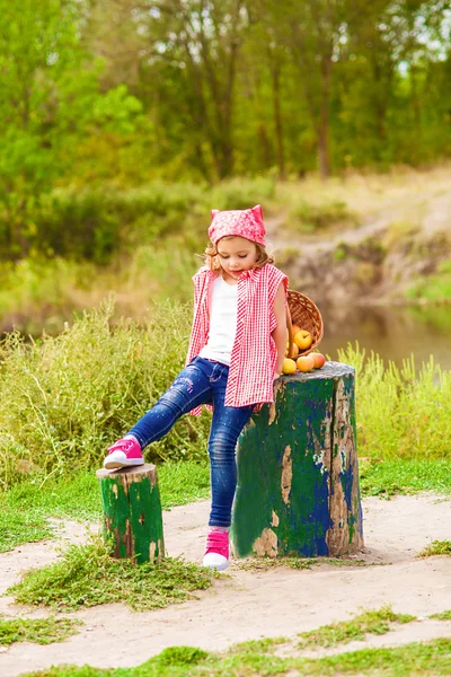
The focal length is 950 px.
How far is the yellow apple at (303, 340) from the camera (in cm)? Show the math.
Endpoints: (301, 329), (301, 350)
Physical span ≈ 12.4 cm
Apparent span = 350 − 329 = 21 px
Depth = focal length × physical span ÷ apparent span = 950 × 12.4 ÷ 21 = 561.0 cm
